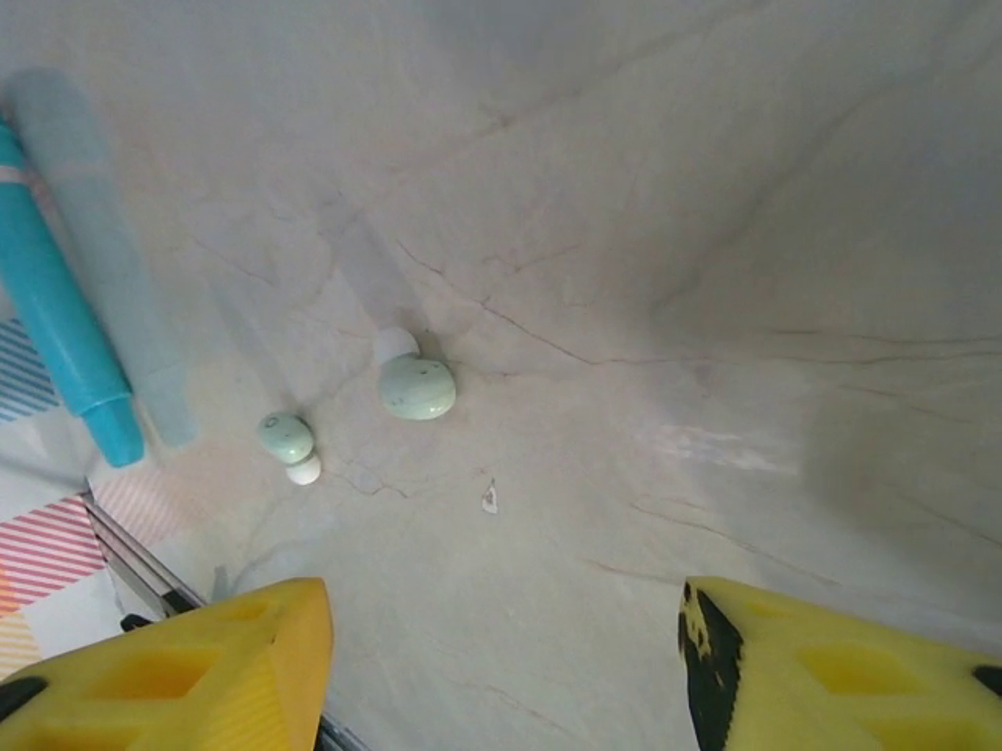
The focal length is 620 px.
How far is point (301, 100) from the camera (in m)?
0.162
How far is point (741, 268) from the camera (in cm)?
9.9
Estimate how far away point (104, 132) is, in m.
0.262
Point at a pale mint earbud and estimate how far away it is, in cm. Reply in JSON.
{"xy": [415, 387], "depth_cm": 15.0}
